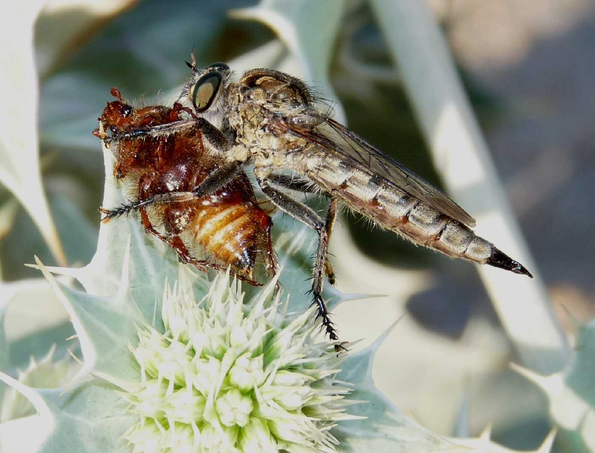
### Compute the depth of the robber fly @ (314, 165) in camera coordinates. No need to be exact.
around 6 cm

